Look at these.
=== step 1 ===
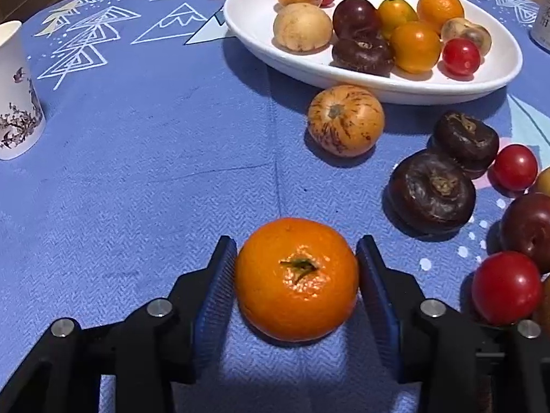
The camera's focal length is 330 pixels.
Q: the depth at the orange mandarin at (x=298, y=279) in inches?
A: 3.8 inches.
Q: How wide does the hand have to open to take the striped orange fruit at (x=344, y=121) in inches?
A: 1.6 inches.
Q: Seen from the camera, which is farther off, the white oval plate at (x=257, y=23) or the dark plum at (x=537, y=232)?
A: The white oval plate.
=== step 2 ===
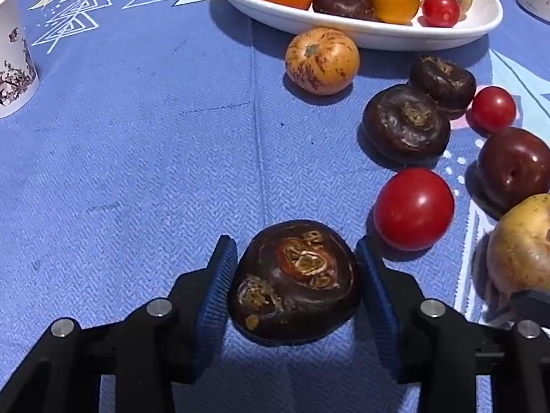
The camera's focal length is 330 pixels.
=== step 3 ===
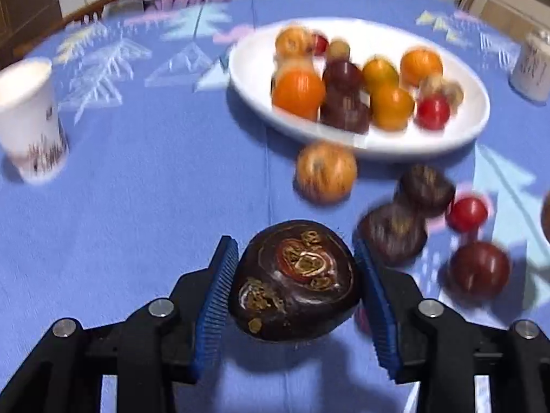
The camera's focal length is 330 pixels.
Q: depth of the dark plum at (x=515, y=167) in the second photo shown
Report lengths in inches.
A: 4.8 inches.
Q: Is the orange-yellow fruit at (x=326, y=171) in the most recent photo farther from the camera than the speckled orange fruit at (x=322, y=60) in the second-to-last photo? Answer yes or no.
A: Yes.
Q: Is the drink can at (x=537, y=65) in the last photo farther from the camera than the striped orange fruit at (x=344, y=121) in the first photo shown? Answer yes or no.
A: Yes.
